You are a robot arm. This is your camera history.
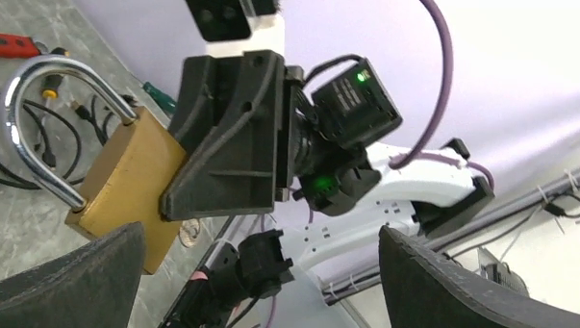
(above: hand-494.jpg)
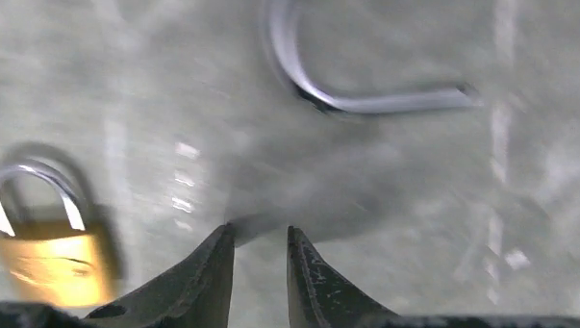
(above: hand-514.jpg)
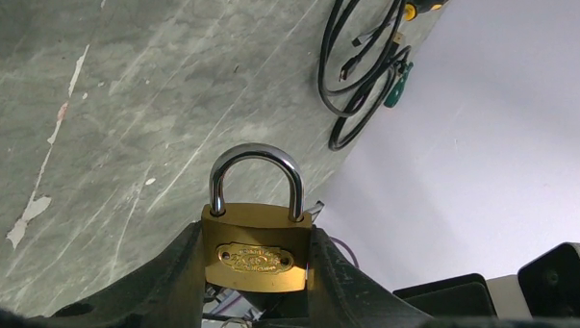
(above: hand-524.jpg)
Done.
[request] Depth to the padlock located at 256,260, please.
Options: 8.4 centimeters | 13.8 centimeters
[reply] 13.8 centimeters
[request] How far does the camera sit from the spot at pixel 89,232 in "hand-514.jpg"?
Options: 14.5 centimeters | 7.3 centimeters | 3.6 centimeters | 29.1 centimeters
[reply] 14.5 centimeters
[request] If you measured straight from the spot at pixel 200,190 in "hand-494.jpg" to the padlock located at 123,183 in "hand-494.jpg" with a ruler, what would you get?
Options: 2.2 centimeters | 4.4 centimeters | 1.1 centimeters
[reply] 4.4 centimeters
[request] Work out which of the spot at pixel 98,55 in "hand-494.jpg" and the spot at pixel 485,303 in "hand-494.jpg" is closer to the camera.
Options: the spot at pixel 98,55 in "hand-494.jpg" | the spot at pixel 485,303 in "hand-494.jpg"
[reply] the spot at pixel 485,303 in "hand-494.jpg"
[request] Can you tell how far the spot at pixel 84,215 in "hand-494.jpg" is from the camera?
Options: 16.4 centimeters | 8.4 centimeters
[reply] 16.4 centimeters
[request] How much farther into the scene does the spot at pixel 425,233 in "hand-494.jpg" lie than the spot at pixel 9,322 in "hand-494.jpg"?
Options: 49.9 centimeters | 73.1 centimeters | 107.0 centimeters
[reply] 49.9 centimeters
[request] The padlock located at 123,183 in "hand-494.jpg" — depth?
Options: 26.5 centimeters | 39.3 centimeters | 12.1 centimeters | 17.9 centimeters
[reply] 17.9 centimeters
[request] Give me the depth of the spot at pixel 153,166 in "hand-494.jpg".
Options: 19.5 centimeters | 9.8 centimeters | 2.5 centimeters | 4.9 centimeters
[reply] 19.5 centimeters
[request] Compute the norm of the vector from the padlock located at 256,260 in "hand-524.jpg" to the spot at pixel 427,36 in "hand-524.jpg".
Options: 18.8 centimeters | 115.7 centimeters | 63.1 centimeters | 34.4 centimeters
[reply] 63.1 centimeters
